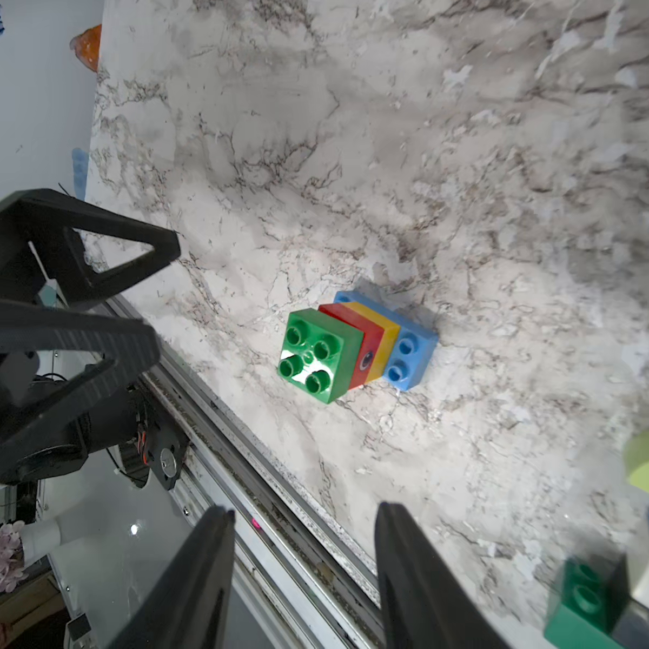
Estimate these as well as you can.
> Along the viewing direction, how far away is the blue brick located at column 416, row 343? Use cm. Roughly is fine.
20 cm
> lateral delta fingertips to the blue brick located at column 416, row 343
Use cm. Roughly is fine.
7 cm right
> Is the green brick located at column 322, row 341 on the left or right of the gripper as seen in the photo?
right
